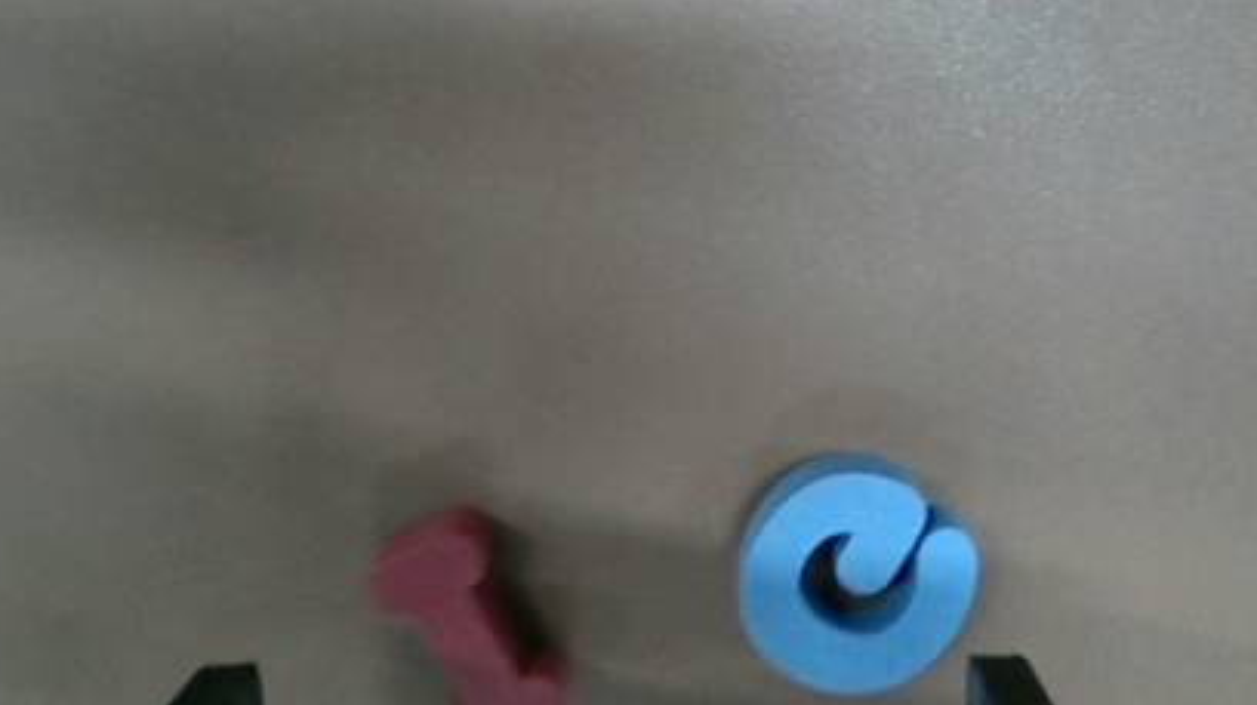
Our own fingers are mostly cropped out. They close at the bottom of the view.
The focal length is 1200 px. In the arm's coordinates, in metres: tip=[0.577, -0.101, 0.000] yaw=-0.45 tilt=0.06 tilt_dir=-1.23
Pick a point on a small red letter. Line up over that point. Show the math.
Small red letter: pixel (472, 629)
Spot straight below the gripper: (619, 650)
Offset right in the image ≈ -0.020 m
Offset up in the image ≈ 0.008 m
Image right, in the arm's axes = (cos(yaw), sin(yaw)) = (cos(-0.45), sin(-0.45)) = (0.900, -0.435)
Image up, in the arm's axes = (-sin(yaw), cos(yaw)) = (0.435, 0.900)
Move = offset right · image right + offset up · image up = -0.020 · (0.900, -0.435) + 0.008 · (0.435, 0.900) = (-0.015, 0.016) m
Target = tip + move = (0.577, -0.101) + (-0.015, 0.016) = (0.562, -0.085) m
Distance to move = √((-0.015)² + 0.016²) = 0.022 m
Lined up before the move (within 0.02 m)? 0.022 ≥ 0.02, so no
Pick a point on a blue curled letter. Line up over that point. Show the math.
Blue curled letter: pixel (854, 574)
Spot straight below the gripper: (619, 650)
Offset right in the image ≈ 0.033 m
Offset up in the image ≈ 0.015 m
Image right, in the arm's axes = (cos(yaw), sin(yaw)) = (cos(-0.45), sin(-0.45)) = (0.900, -0.435)
Image up, in the arm's axes = (-sin(yaw), cos(yaw)) = (0.435, 0.900)
Move = offset right · image right + offset up · image up = 0.033 · (0.900, -0.435) + 0.015 · (0.435, 0.900) = (0.036, -0.001) m
Target = tip + move = (0.577, -0.101) + (0.036, -0.001) = (0.613, -0.102) m
Distance to move = √(0.036² + (-0.001)²) = 0.036 m
Lined up before the move (within 0.02 m)? 0.036 ≥ 0.02, so no
